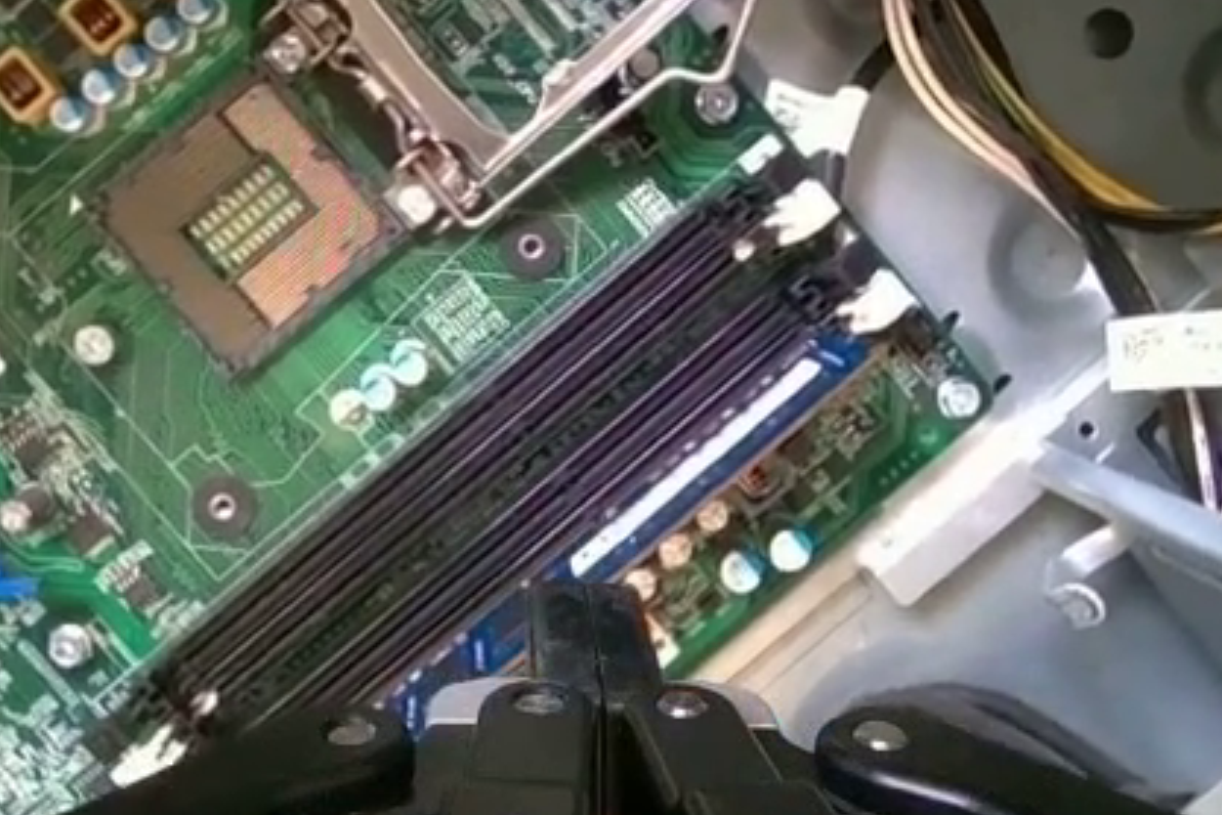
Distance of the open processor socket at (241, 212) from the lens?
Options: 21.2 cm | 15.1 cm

21.2 cm

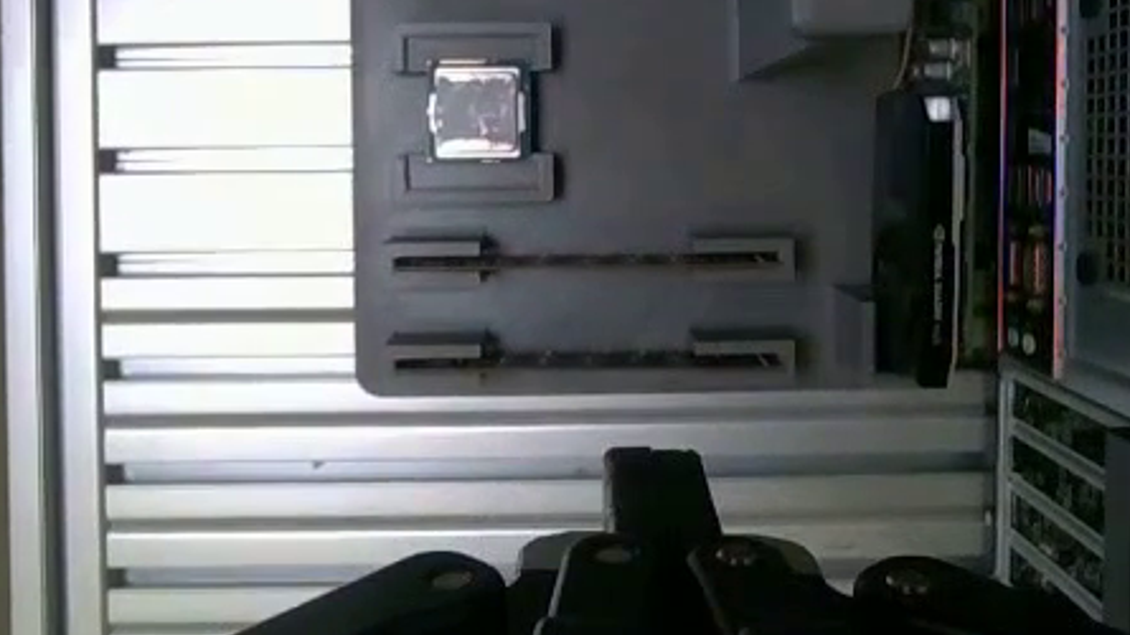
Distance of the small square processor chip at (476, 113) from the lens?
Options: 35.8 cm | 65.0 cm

35.8 cm

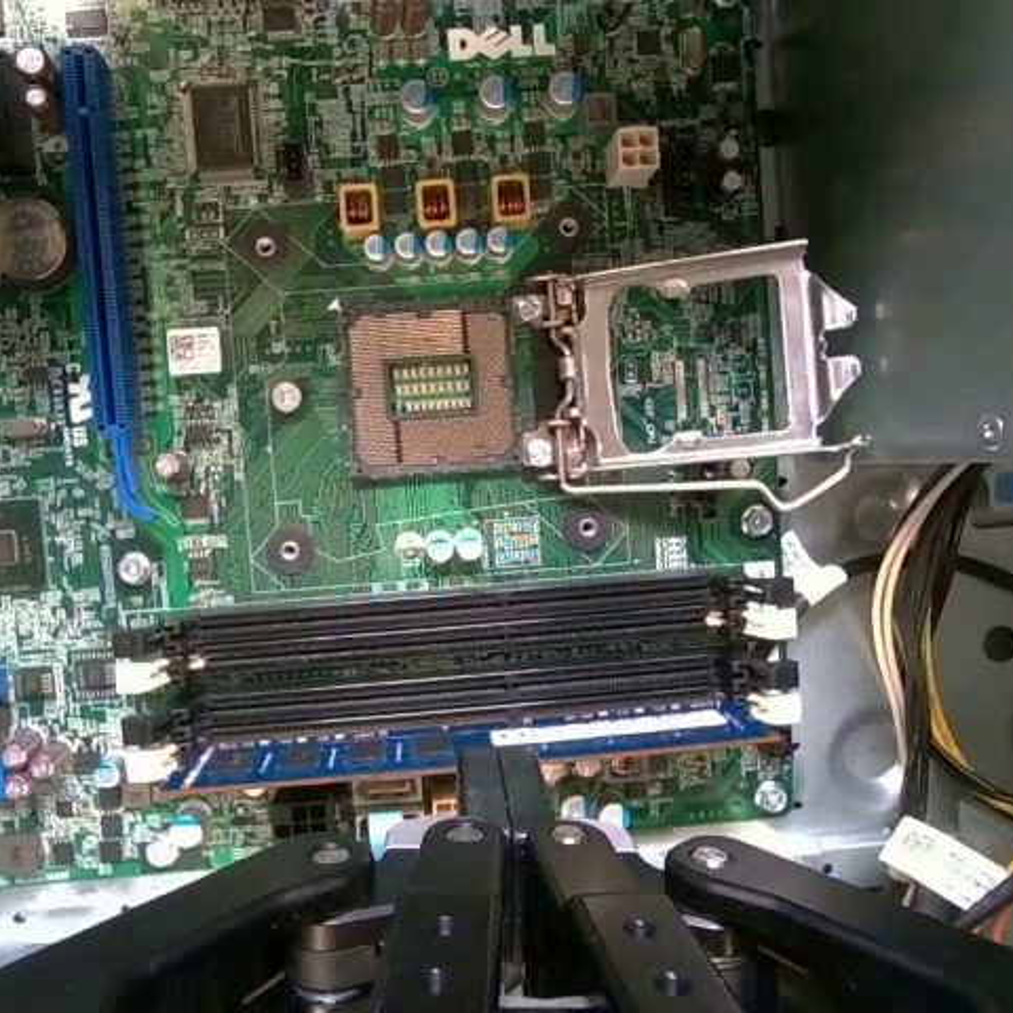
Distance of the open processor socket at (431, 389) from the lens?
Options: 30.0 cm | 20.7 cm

20.7 cm

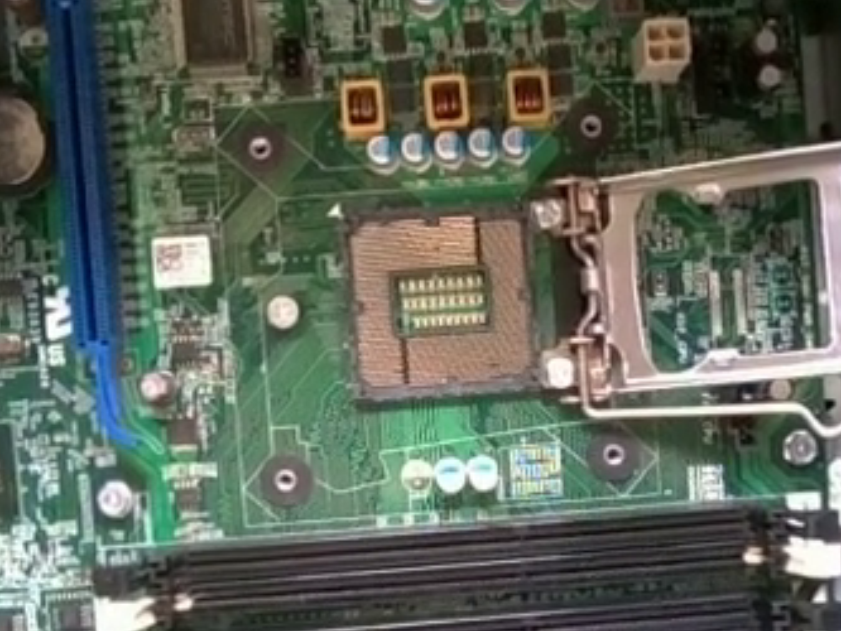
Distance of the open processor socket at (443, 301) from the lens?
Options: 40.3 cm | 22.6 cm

22.6 cm

